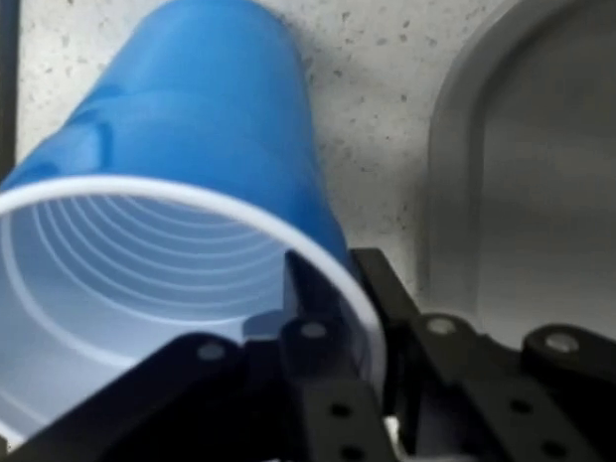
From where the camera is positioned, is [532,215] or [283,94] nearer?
[283,94]

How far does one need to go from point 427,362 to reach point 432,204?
14.1 cm

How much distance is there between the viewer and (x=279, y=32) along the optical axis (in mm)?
215

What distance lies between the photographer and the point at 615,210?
0.274 metres

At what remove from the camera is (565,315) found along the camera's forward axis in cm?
30.4

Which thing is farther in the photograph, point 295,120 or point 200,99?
point 295,120

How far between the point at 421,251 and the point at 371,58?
0.082 metres

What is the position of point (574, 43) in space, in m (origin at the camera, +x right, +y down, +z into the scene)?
(0.080, -0.057, 0.234)

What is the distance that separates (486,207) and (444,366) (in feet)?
0.530

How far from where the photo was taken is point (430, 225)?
0.262 meters

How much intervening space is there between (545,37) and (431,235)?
0.247ft

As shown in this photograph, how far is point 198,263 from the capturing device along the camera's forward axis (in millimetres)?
204

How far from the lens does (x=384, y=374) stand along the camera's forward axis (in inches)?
5.36

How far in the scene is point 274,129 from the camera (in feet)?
0.506

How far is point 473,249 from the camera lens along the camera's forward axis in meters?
0.278

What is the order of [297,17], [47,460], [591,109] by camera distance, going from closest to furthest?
[47,460] < [297,17] < [591,109]

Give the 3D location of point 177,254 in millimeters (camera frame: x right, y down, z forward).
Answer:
(-37, 7, 203)

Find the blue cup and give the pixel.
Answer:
[198, 105]
